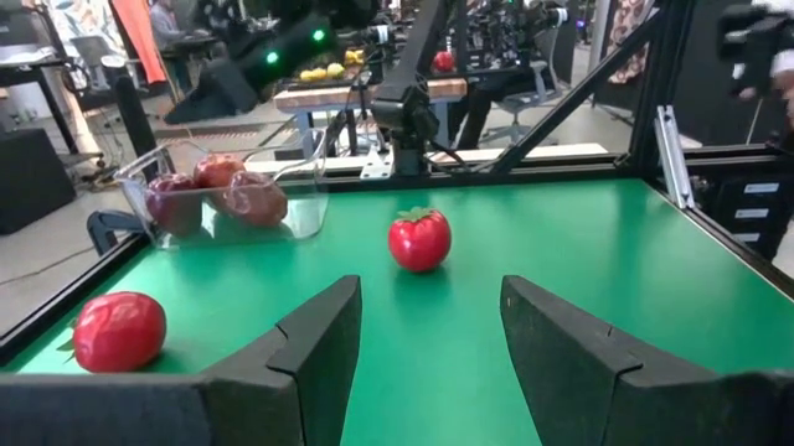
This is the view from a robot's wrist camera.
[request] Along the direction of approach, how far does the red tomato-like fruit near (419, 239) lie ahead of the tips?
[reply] It's 28.8 centimeters.
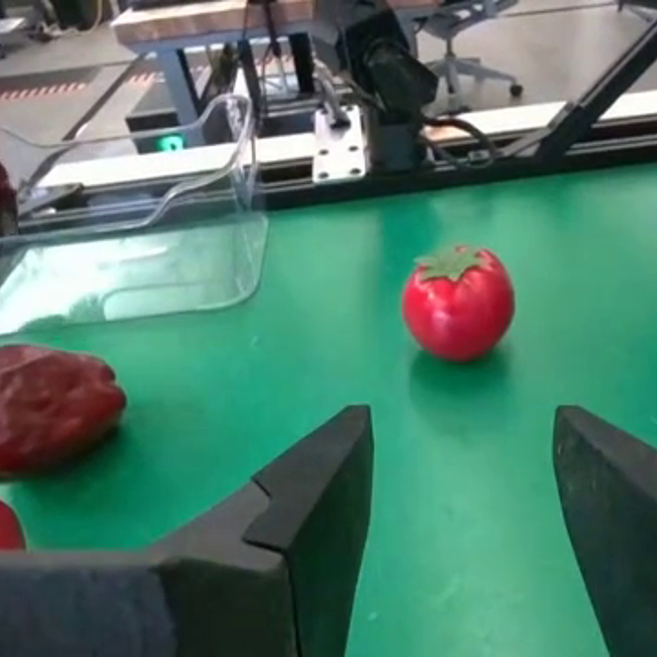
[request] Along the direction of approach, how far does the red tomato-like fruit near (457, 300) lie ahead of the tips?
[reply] It's 22.5 centimeters.
